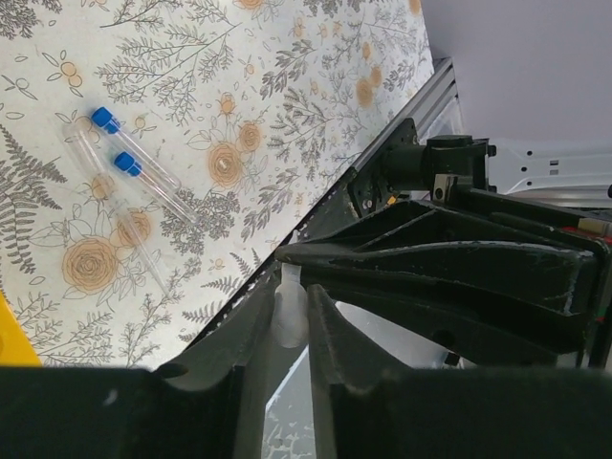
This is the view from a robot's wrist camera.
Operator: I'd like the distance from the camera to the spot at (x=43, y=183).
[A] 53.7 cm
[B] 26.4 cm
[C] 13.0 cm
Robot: [B]
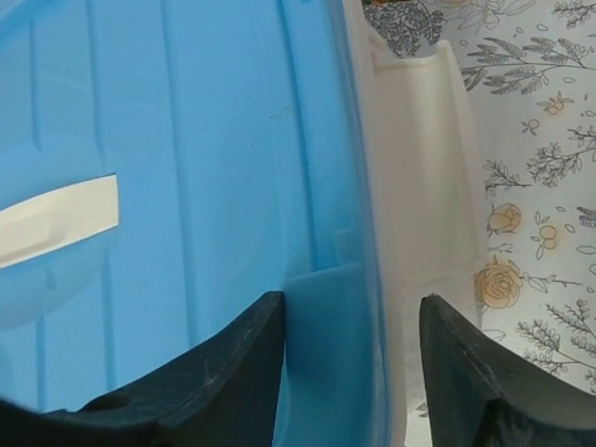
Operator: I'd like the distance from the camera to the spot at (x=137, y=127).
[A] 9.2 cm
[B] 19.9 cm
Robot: [B]
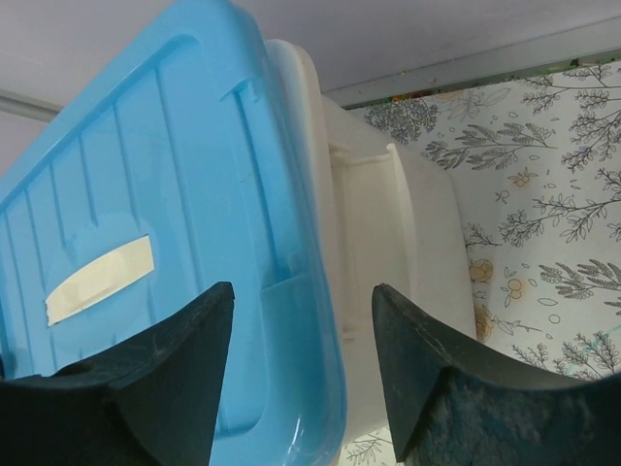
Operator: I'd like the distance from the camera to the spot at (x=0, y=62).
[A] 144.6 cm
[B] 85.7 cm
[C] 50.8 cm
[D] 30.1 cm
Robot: [C]
